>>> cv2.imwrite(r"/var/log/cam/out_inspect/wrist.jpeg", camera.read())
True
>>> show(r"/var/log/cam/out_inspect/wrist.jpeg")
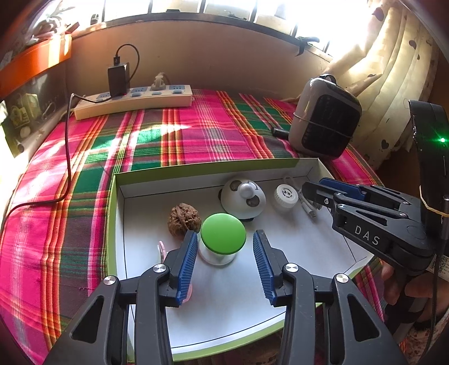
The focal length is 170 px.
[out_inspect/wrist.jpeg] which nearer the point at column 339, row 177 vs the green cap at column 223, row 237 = the green cap at column 223, row 237
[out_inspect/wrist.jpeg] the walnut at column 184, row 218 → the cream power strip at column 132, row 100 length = 26.9 centimeters
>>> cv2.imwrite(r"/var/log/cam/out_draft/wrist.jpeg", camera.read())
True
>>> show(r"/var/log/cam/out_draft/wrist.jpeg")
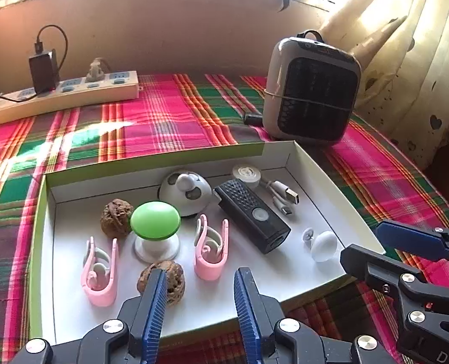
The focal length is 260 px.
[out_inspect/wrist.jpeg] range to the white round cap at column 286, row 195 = 17.3 centimeters
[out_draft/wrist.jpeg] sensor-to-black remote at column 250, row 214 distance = 19.5 centimeters
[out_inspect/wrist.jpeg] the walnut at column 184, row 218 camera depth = 13.0 centimeters
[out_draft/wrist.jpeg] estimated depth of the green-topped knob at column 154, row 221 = 16.6 centimeters
